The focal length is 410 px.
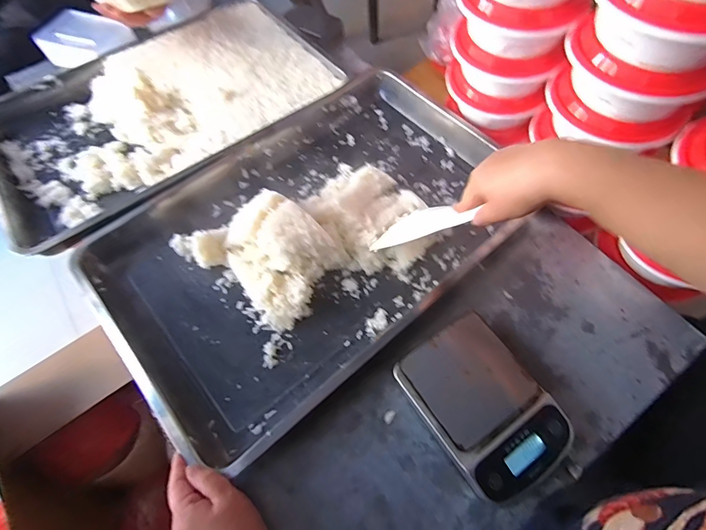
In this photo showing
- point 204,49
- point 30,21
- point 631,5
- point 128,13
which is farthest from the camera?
point 30,21

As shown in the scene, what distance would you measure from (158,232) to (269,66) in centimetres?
37.7

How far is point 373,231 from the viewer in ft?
1.881

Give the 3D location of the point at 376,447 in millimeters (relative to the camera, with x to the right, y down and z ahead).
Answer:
(29, 217, 487)

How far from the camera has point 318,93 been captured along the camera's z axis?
0.739 meters

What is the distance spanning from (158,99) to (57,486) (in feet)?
2.302

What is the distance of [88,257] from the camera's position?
1.928ft

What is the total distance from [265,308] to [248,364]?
0.074 metres

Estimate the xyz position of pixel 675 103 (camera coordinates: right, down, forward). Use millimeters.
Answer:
(338, -169, 412)

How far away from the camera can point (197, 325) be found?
57.4 centimetres

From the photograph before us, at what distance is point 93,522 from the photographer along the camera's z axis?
766 mm

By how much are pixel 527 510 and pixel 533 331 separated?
210mm

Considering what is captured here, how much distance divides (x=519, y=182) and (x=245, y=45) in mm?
686

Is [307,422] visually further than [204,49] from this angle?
No

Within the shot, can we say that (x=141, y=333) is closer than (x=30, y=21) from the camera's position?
Yes

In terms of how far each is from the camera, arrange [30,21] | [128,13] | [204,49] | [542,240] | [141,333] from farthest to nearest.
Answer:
[30,21] → [204,49] → [128,13] → [542,240] → [141,333]

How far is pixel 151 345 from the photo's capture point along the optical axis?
1.771 ft

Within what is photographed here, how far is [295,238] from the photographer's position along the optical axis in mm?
523

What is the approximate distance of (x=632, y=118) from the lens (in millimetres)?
451

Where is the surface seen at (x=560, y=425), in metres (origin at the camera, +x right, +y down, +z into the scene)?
(0.240, 0.186, 0.463)

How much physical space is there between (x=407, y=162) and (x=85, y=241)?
49.5 cm

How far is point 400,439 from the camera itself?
0.490 m

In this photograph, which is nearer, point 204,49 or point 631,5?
point 631,5
